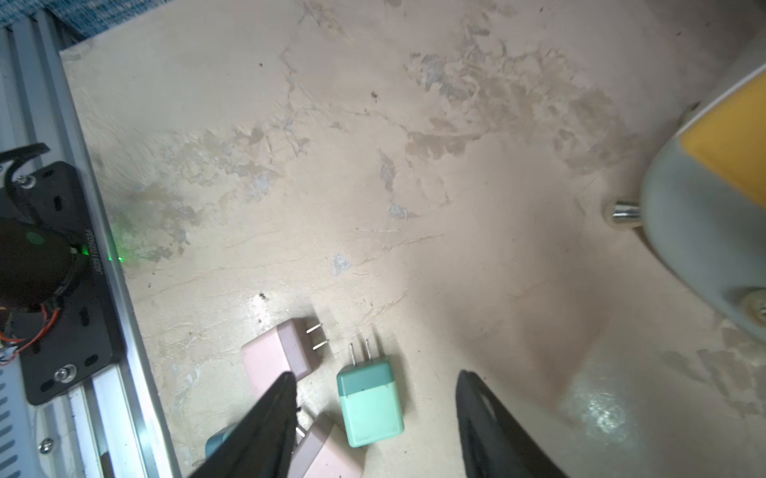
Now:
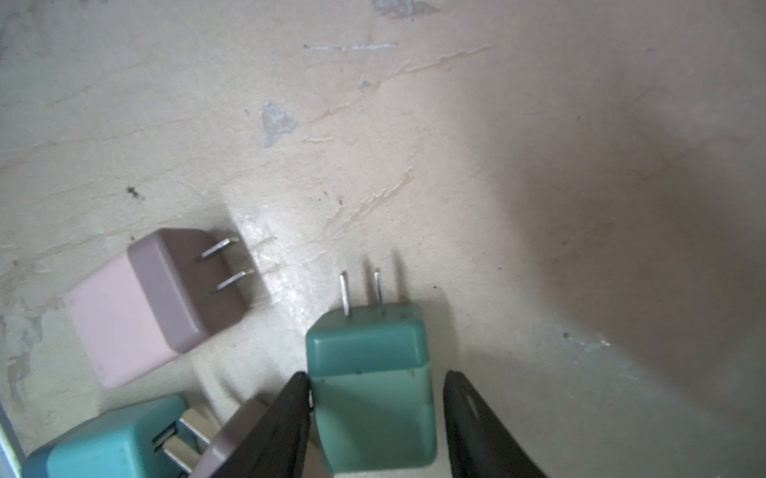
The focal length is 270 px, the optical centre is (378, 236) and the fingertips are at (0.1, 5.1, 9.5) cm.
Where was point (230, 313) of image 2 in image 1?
[316, 363]
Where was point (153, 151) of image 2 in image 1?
[276, 275]
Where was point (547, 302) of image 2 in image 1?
[475, 360]
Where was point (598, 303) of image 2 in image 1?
[499, 361]
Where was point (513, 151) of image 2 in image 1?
[455, 283]
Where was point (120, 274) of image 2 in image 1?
[272, 339]
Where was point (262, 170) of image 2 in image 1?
[332, 287]
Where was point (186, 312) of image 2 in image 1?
[303, 360]
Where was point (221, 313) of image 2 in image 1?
[313, 362]
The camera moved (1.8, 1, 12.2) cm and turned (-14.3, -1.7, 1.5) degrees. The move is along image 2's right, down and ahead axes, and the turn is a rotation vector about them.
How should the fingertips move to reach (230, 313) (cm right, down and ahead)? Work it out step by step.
Same point in image 1: (316, 363)
Lens distortion: small
With the camera's turn undone = (316, 363) rotated by (14.3, 1.7, -1.5) degrees = (331, 289)
Disparity in x = 331 - 230 = 101 px
Pixels from centre = 331 - 378 = -47 px
Depth = (focal length * move right - pixels from centre * move ahead) / disparity = (270 * 1.8 - (-47) * 12.2) / 101 = (486 - (-573.4)) / 101 = 1059.4 / 101 = 10.5 cm
Right of the camera: about -5.8 cm
Down from the camera: about 2.8 cm
From the fingertips = (right, down, depth) - fingertips = (-5.8, 2.8, 10.5) - (0.1, 5.1, 9.5) = (-5.9, -2.3, 1.0) cm
If I closed now, would that point be between the fingertips? no
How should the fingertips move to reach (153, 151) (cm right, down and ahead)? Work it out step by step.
Same point in image 1: (276, 275)
Lens distortion: small
With the camera's turn undone = (276, 275) rotated by (14.3, 1.7, -1.5) degrees = (286, 210)
Disparity in x = 286 - 153 = 133 px
Pixels from centre = 286 - 378 = -92 px
Depth = (focal length * move right - pixels from centre * move ahead) / disparity = (270 * 1.8 - (-92) * 12.2) / 133 = (486 - (-1122.4)) / 133 = 1608.4 / 133 = 12.1 cm
Right of the camera: about -10.1 cm
Down from the camera: about -3.6 cm
From the fingertips = (right, down, depth) - fingertips = (-10.1, -3.6, 12.1) - (0.1, 5.1, 9.5) = (-10.2, -8.7, 2.6) cm
If I closed now, would that point be between the fingertips? no
